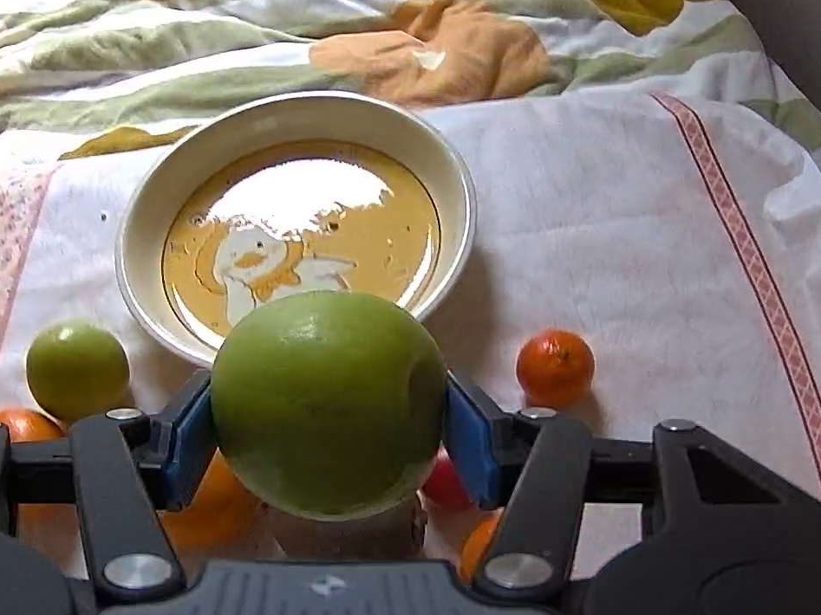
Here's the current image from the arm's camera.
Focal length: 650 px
**What's the green apple at <328, 388>'s width? Give it in centimeters. Answer in JSON.**
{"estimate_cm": 4.4}

**The plate is how far from the camera? Give it in centimeters. Answer in JSON.**
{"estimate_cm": 39.1}

**Tell me the distance from the viewpoint to the green apple at <328, 388>. Give it in centimeters. Answer in JSON.**
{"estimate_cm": 11.1}

